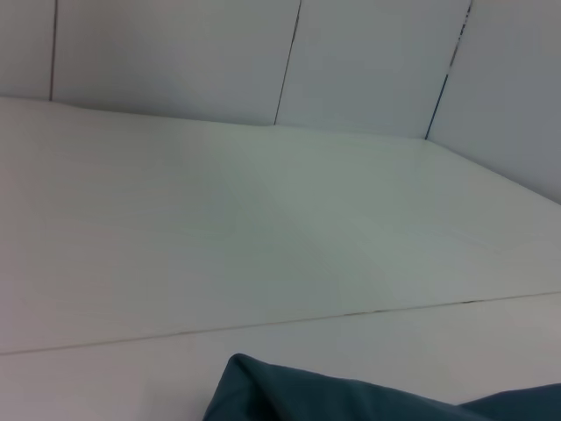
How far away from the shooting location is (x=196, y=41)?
2.920 ft

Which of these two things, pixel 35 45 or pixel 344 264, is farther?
pixel 35 45

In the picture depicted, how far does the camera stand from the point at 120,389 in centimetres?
31.5

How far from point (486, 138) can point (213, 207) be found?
2.283ft

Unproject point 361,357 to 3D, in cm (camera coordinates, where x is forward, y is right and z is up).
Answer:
(39.3, 6.4, -10.5)

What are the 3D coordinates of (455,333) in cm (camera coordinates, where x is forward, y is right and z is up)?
(45.3, 15.2, -10.1)

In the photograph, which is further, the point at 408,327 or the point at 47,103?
the point at 47,103

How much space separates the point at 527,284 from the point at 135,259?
0.410m

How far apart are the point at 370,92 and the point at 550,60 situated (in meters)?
0.321

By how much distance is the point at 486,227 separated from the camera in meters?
0.726

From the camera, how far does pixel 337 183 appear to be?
2.527 feet

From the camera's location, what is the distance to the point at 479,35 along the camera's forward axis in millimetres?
1075

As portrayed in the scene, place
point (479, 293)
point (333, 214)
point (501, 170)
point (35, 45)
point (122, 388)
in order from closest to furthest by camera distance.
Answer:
point (122, 388) < point (479, 293) < point (333, 214) < point (35, 45) < point (501, 170)

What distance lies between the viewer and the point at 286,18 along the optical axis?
93.5 cm

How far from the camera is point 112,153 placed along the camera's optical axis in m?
0.690

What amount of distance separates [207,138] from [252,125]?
6.27 inches

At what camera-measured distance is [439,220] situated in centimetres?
71.3
